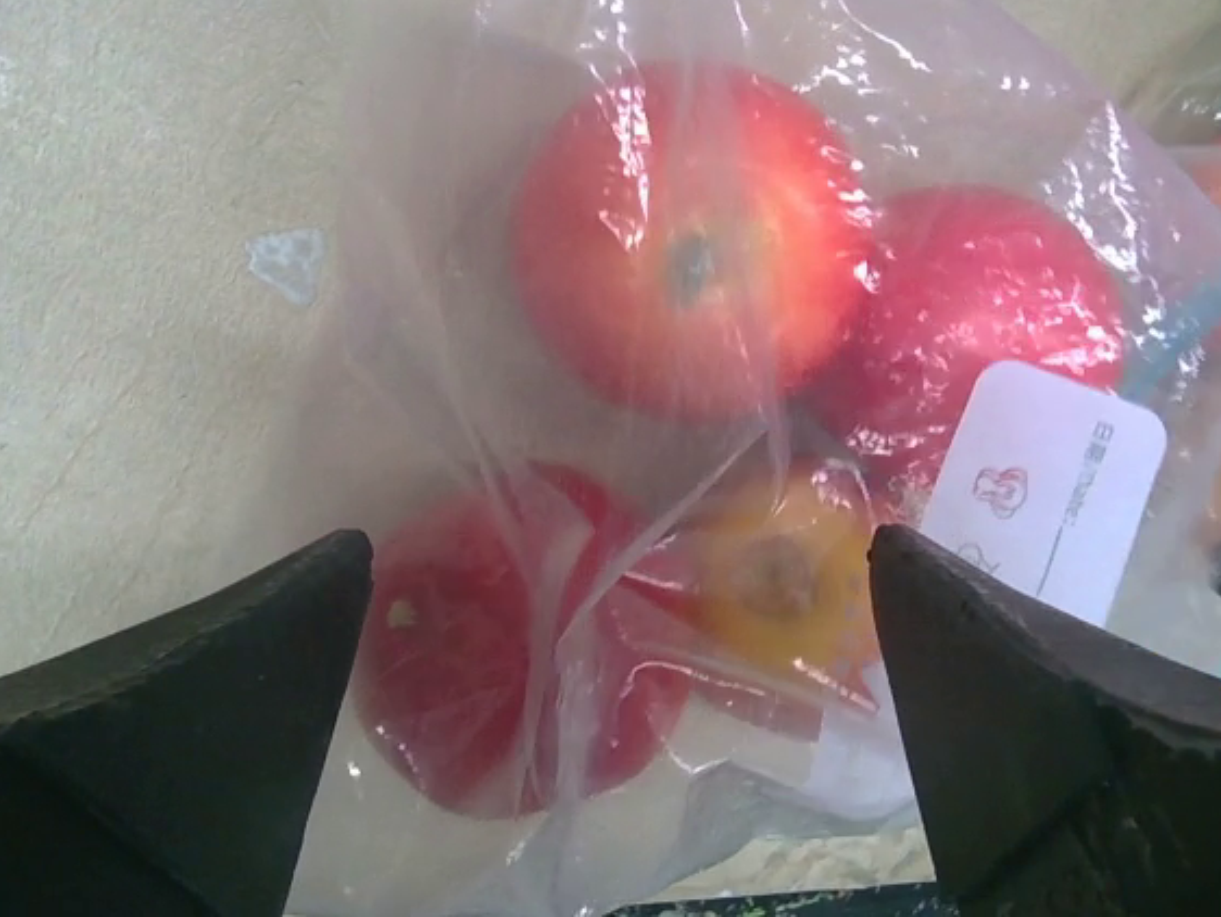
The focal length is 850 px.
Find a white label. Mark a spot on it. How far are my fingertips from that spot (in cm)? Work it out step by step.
Where the fingertips would meet: at (618, 545), depth ≈ 14.8 cm
White label: at (1052, 461), depth ≈ 15.3 cm
Forward = object depth − fingertip depth = 15.3 − 14.8 = 0.5 cm
Right of the fingertips ≈ 7.9 cm
Down from the fingertips ≈ -1.4 cm
Distance = √(forward² + right² + down²) = √(0.5² + 7.9² + (-1.4)²) = 8.0 cm
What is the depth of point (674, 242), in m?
0.163
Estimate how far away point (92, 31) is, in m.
0.166
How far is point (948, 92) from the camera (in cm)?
24.3
